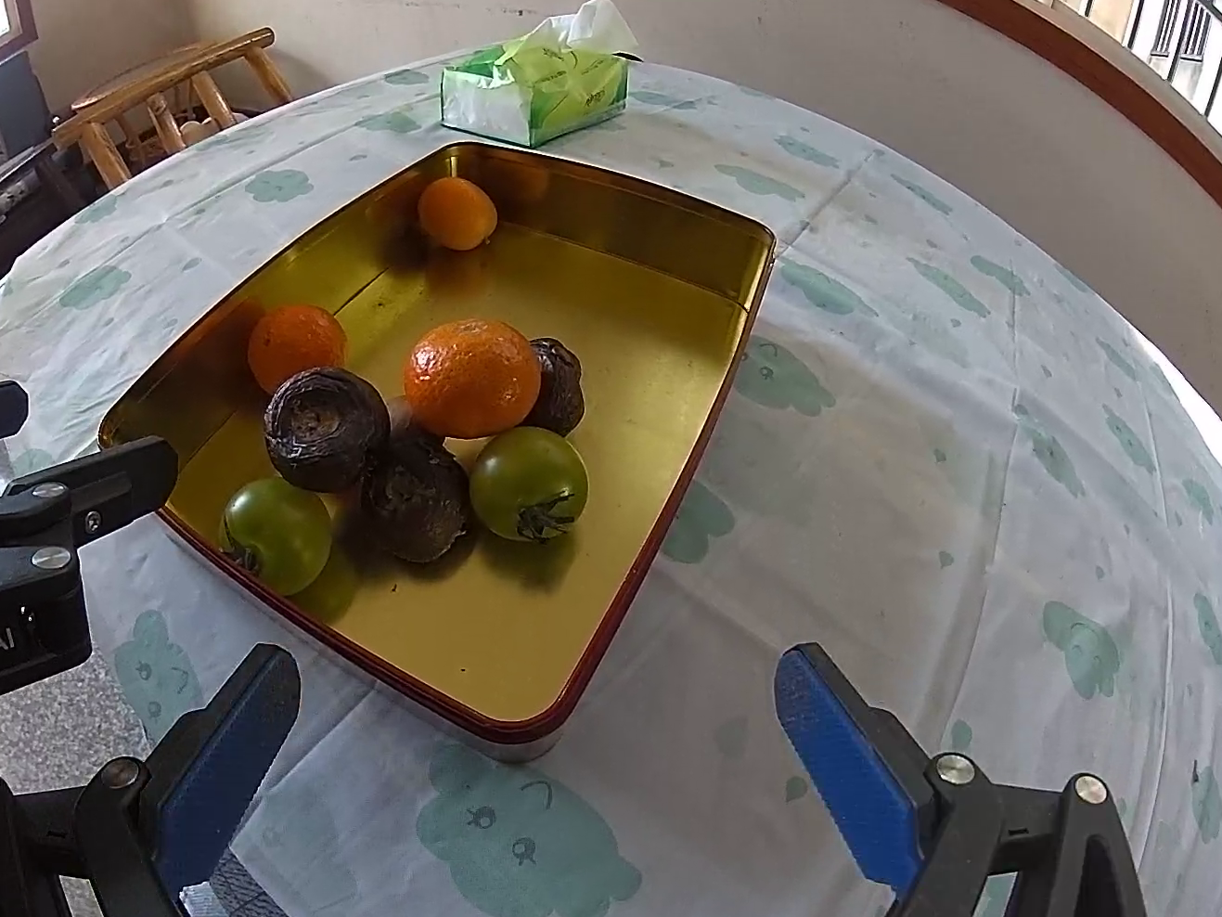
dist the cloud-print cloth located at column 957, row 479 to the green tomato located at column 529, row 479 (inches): 7.8
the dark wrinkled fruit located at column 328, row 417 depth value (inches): 6.2
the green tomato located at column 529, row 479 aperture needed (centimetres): 3.5
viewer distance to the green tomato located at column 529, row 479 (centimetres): 16.5
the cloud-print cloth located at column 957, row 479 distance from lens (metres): 0.210
